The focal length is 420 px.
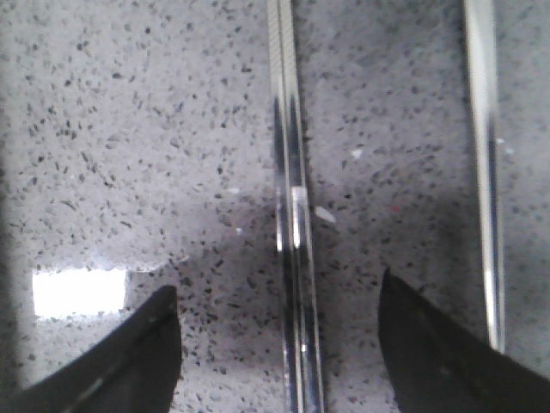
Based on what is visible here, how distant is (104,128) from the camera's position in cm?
13.5

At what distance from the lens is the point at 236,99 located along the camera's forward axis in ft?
0.442

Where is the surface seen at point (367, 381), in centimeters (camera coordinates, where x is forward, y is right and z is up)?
(14.0, 3.1, -6.1)

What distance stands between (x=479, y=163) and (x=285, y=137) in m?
0.063

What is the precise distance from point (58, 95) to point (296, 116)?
0.075 m

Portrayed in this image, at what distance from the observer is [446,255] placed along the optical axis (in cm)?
13.8

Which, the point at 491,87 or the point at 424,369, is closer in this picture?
the point at 424,369

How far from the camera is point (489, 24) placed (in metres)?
0.135

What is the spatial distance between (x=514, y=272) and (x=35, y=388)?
13.6 cm

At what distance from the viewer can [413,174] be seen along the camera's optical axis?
13.7cm

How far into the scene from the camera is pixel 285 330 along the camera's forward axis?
5.46 inches

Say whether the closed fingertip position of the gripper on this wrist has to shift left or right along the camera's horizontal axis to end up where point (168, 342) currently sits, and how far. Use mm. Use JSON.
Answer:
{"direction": "left", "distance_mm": 27}

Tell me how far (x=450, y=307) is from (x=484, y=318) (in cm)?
1.1

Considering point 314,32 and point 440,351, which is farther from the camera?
point 314,32

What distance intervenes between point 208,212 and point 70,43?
0.068 meters

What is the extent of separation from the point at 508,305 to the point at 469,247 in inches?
0.91

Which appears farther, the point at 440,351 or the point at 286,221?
the point at 286,221

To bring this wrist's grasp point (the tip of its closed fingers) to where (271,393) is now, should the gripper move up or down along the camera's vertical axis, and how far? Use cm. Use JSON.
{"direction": "down", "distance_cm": 3.3}

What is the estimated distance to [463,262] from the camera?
0.138m

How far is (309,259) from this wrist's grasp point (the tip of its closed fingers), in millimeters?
26

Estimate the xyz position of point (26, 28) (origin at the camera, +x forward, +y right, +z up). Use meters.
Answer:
(0.133, -0.077, 0.052)

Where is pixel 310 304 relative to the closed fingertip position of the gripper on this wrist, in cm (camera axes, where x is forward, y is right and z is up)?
(2.2, 0.9, -0.3)

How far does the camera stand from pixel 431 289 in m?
0.139

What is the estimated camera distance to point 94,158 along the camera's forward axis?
135mm

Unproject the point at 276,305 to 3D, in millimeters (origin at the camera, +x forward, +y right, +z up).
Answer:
(138, 1, -36)
